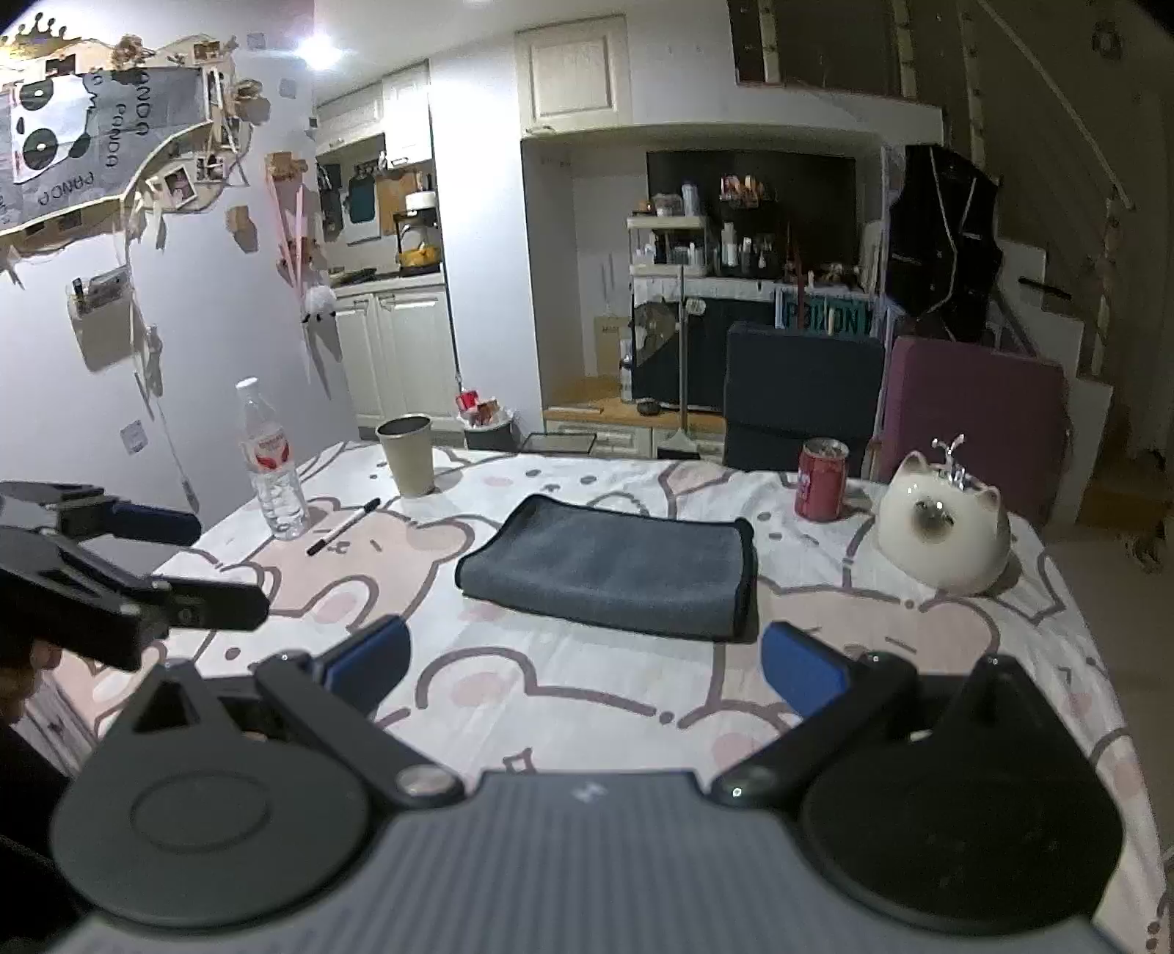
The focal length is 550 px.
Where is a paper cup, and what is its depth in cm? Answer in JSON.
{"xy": [405, 439], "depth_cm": 71.1}
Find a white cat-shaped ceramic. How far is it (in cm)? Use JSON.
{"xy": [943, 528], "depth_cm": 48.4}
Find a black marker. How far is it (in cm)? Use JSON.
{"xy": [320, 544], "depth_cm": 65.5}
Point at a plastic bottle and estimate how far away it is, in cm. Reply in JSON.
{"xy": [271, 465], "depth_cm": 62.2}
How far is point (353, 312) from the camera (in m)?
2.56
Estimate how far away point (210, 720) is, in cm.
6.1
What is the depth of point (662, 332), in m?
2.21
